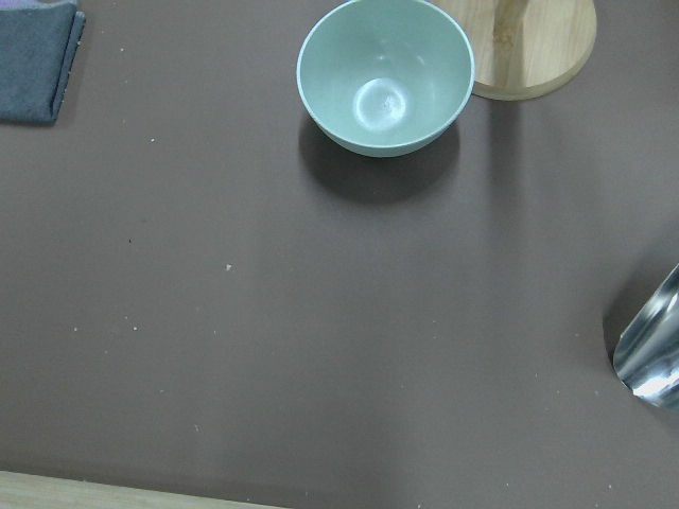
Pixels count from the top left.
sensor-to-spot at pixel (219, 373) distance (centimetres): 37.9
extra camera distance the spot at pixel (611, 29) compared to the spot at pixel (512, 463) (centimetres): 8.0
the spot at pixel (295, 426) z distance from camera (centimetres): 36.4
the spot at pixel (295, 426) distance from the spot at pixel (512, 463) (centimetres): 15.7
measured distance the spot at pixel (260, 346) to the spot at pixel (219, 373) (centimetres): 3.8
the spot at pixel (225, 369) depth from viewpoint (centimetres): 37.9
